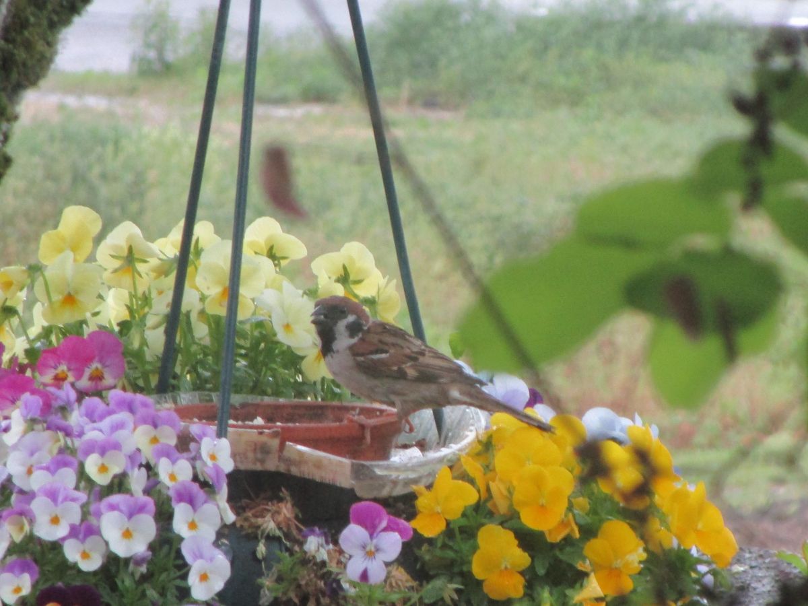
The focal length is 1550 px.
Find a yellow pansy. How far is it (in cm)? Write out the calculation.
Location: (699, 524)
Opposite edges: (673, 491), (730, 561)
Size in the image = √((730 - 673)² + (561 - 491)²) = 90 px
Actual size ≈ 4.6 cm
Depth = focal length × actual size / size in the image = 1550 × 4.6 / 90 = 79.2 cm
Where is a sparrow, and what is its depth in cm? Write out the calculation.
Location: (396, 364)
Opposite edges: (311, 320), (551, 429)
Size in the image = √((551 - 311)² + (429 - 320)²) = 264 px
Actual size ≈ 16.1 cm
Depth = focal length × actual size / size in the image = 1550 × 16.1 / 264 = 94.5 cm
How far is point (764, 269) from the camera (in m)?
0.42
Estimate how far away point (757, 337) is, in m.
0.43
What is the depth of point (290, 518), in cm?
77.8
